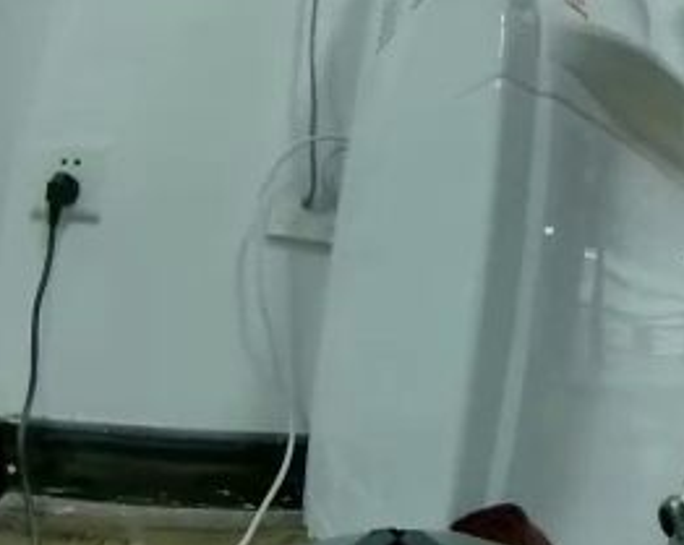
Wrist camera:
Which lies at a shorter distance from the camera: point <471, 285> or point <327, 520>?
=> point <471, 285>
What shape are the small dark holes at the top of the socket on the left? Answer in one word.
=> Round
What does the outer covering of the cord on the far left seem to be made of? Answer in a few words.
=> Plastic or rubber
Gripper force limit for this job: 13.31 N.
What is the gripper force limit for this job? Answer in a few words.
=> 13.31 N
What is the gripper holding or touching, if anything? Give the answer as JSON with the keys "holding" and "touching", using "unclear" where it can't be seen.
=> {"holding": "unclear", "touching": "unclear"}
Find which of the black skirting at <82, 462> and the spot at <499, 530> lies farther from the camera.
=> the black skirting
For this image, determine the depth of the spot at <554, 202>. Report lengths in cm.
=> 19.5 cm
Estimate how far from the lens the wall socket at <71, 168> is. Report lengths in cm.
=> 41.0 cm
